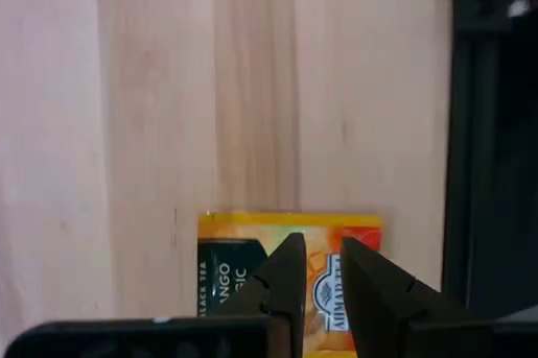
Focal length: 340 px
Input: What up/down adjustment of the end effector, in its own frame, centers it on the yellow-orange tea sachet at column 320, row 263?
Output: 2.8 centimeters down
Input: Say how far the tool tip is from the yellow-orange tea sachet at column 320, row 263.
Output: 4.7 centimeters
